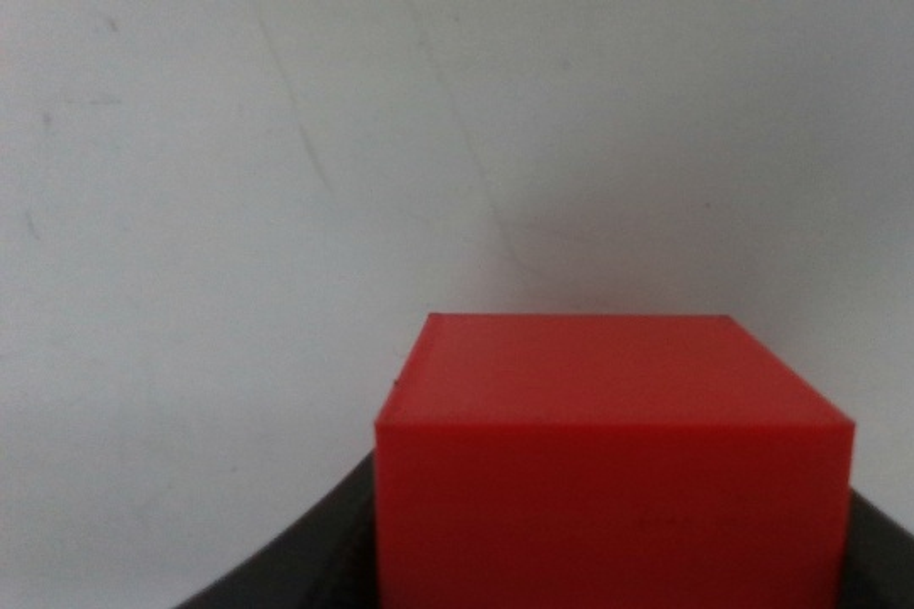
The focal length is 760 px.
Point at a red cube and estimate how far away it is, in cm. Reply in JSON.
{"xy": [615, 454], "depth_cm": 8.6}
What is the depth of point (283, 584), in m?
0.08
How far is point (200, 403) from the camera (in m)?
0.14
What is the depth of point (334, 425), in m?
0.14
